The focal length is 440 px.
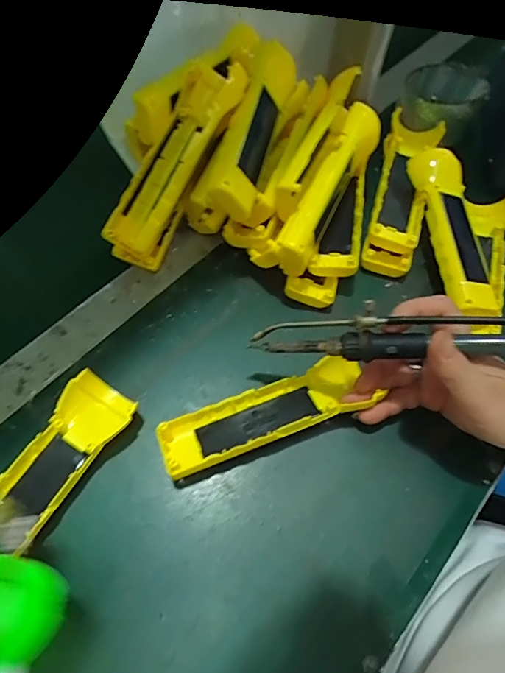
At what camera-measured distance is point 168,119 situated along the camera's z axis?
370mm

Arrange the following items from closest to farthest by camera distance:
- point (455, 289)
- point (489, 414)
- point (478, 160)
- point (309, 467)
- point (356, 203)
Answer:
point (489, 414) → point (309, 467) → point (455, 289) → point (356, 203) → point (478, 160)

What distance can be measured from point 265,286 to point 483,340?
18.6 centimetres

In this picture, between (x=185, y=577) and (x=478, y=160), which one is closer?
(x=185, y=577)

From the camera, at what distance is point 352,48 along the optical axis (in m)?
0.44

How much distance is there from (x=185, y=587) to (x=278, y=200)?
0.29 meters

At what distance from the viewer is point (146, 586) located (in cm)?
28.4

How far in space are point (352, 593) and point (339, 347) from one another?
0.523 ft

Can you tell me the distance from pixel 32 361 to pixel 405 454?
299 millimetres

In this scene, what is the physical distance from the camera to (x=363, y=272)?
0.41 metres

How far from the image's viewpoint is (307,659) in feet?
0.89

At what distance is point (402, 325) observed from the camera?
0.28 metres

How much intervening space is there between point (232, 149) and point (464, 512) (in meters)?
0.32

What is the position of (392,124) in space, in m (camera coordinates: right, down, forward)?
(0.144, -0.217, 0.454)

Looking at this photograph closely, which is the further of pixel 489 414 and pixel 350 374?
pixel 350 374

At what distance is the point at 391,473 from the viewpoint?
325 mm

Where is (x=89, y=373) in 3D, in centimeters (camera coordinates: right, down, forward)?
(-12.0, 2.7, 32.7)

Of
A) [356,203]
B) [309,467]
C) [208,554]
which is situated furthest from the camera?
[356,203]

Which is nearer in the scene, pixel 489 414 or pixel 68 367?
pixel 489 414

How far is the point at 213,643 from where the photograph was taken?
27.2 cm

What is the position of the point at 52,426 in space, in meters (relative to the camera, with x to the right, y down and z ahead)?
(-0.139, 0.063, 0.309)

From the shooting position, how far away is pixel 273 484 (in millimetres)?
317
